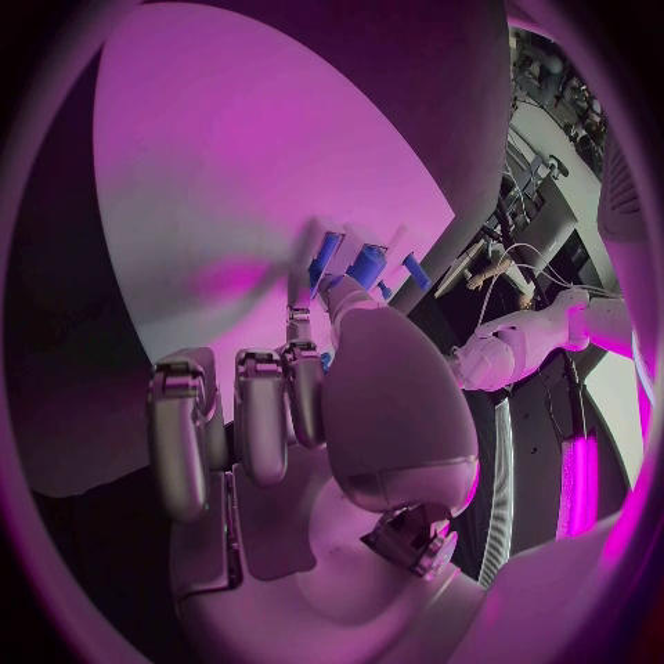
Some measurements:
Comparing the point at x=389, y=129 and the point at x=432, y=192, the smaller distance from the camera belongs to the point at x=389, y=129.
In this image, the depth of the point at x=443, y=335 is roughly 203.2 centimetres.
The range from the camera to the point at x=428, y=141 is 11.1 centimetres.
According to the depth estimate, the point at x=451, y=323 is 211.3 centimetres from the camera.
